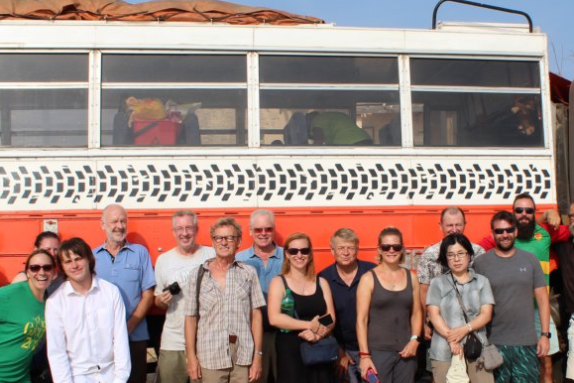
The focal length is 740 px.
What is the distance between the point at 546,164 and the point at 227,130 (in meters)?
2.91

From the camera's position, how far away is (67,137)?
6.27m

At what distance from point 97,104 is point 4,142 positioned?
0.81m

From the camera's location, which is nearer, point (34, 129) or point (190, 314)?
point (190, 314)

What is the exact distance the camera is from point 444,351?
5.49 m

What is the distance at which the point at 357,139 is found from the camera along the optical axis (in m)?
6.49

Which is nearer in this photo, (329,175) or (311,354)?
(311,354)

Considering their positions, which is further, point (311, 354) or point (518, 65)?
point (518, 65)

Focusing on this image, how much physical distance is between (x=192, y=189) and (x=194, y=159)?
0.83 feet

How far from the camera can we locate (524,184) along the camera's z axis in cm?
660

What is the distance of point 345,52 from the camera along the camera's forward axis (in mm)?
6569

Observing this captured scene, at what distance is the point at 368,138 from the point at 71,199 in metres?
2.55

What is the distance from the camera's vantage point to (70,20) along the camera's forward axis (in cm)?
652

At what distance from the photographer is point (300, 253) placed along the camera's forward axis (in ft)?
17.4

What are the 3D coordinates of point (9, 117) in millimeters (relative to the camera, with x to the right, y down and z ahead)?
(-2264, -595, 6278)

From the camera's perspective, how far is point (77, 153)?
623 centimetres

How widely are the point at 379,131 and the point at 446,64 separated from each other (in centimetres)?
90

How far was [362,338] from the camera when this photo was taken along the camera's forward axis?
5.34 metres

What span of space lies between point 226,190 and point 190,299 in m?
1.25

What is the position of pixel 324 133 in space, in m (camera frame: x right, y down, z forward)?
(0.33, -0.50, 6.47)

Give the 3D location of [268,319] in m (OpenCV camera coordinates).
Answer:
(-0.14, 0.98, 5.59)
